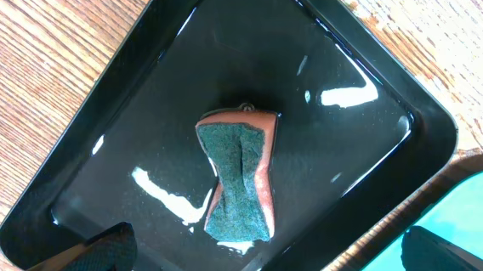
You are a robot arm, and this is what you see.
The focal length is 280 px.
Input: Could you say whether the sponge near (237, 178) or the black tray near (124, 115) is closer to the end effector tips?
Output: the sponge
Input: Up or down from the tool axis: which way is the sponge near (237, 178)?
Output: down
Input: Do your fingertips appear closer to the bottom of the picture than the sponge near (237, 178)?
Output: yes
